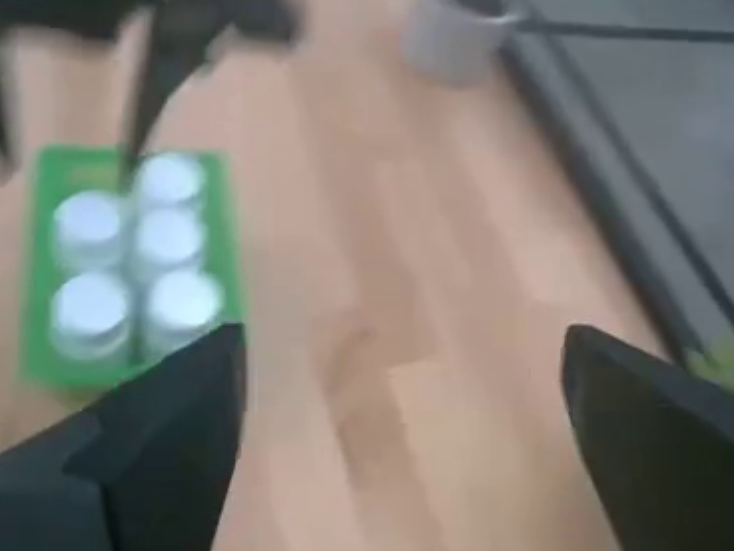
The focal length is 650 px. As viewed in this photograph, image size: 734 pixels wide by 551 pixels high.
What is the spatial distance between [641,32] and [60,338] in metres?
2.96

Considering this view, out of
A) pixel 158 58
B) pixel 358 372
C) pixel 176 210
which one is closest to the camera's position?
pixel 158 58

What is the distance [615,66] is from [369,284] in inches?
95.22

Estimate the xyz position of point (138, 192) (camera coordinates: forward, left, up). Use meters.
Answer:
(0.377, 0.136, 0.049)

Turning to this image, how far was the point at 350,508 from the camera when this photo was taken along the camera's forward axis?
0.39 m

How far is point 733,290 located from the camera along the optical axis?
2050mm

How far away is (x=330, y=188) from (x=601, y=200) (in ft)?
0.82

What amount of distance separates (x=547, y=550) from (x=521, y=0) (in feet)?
8.42

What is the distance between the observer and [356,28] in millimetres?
634

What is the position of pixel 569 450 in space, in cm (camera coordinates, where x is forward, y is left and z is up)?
(45.8, -14.0, -12.1)

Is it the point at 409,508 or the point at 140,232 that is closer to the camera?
the point at 140,232

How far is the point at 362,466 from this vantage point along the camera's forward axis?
0.40m

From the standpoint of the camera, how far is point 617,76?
2.50m

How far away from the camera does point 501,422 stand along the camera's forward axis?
1.482 ft

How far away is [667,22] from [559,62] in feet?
2.67

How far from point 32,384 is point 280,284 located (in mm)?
168

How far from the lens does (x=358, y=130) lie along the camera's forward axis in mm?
559

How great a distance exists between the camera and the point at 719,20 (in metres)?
3.04

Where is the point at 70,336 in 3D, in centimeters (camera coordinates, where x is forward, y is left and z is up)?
(31.7, 14.8, -3.0)

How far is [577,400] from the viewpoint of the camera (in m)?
0.10

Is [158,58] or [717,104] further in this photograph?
[717,104]

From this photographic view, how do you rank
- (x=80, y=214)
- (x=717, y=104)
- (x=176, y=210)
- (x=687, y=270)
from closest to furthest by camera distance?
(x=80, y=214) → (x=176, y=210) → (x=687, y=270) → (x=717, y=104)
